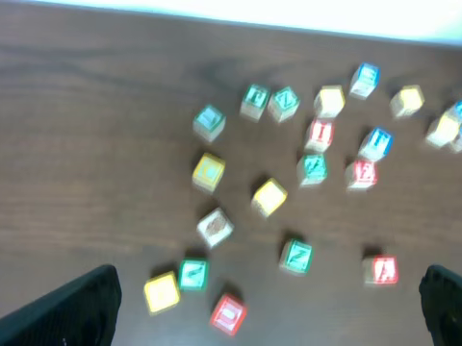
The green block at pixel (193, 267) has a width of 3.0 cm.
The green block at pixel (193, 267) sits 34.8 cm from the camera.
